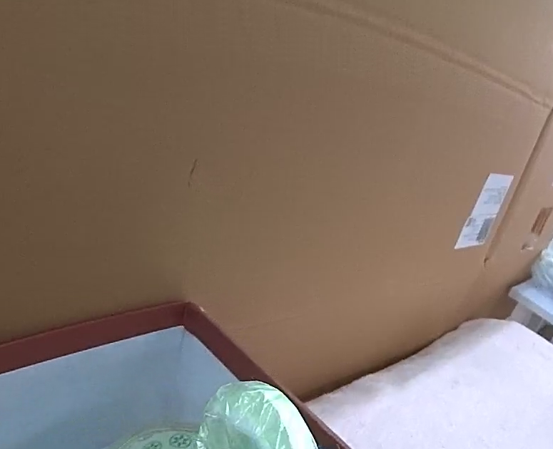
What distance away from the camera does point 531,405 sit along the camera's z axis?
506 mm

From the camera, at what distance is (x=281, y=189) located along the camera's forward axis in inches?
12.88

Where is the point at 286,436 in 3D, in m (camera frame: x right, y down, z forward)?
(0.003, 0.056, 0.133)

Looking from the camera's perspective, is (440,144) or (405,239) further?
(405,239)

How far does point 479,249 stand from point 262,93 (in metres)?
0.412

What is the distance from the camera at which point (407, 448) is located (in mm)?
400

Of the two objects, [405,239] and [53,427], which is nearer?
[53,427]

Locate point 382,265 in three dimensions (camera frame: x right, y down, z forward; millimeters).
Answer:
(93, 34, 458)

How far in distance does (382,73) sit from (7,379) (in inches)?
11.35

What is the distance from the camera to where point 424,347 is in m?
0.632

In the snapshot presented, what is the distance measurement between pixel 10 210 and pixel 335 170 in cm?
21.0

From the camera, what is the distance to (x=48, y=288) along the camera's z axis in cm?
24.7

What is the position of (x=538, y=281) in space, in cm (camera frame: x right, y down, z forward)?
(45.7, 8.2, 84.9)

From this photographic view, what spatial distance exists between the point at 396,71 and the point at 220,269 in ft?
0.580

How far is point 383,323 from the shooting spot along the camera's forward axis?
51.6 cm

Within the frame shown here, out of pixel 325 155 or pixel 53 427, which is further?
pixel 325 155

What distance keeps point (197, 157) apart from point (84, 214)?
2.56 inches

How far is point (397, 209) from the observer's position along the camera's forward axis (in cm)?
42.7

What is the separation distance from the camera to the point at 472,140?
1.506 feet

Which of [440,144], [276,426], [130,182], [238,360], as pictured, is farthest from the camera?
[440,144]

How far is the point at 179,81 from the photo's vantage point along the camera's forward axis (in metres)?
0.246

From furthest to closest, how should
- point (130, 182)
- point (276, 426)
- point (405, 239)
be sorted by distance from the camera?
point (405, 239) > point (130, 182) > point (276, 426)

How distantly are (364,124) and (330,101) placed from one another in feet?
0.138
